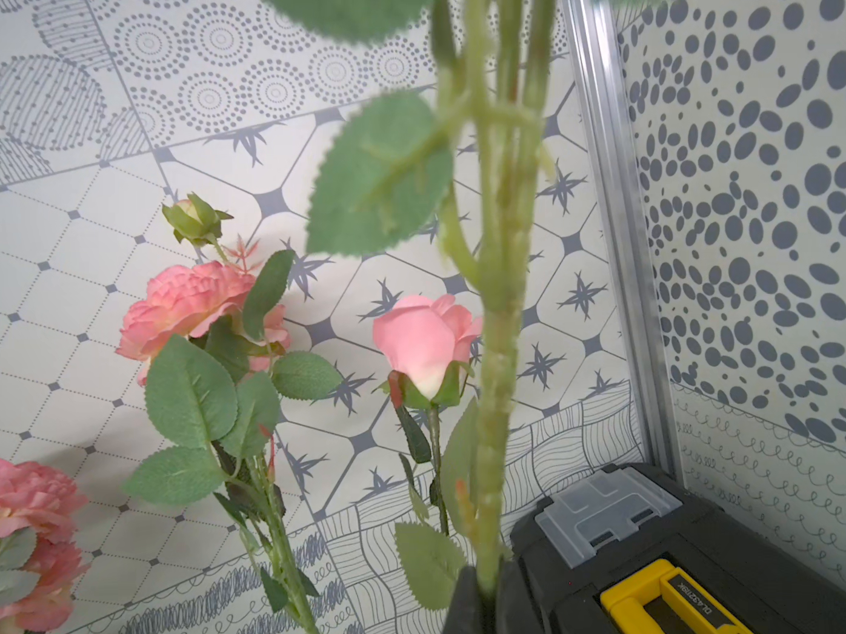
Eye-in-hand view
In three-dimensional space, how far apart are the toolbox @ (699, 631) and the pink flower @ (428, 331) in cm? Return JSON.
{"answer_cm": 29.6}

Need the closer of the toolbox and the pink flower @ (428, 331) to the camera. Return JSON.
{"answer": "pink flower"}

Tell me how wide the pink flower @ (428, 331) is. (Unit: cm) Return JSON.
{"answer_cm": 4.5}

